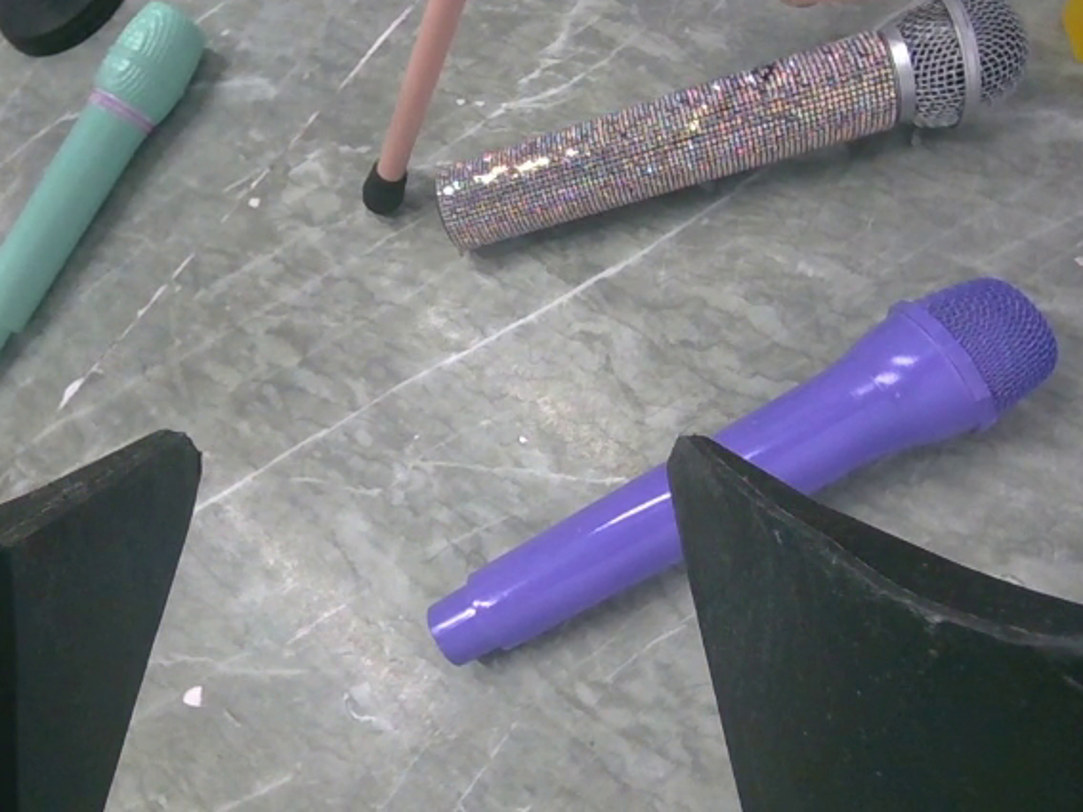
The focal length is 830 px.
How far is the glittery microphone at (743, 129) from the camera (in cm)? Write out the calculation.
Real size ≈ 22.5 cm
Edges: (449, 235), (1022, 31)
Apparent size = √((1022 − 449)² + (235 − 31)²) = 608 px
Depth = focal length × real size ÷ apparent size = 830 × 22.5 ÷ 608 = 30.7 cm
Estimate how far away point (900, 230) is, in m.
0.326
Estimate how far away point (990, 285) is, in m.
0.270
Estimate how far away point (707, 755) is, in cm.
28.7
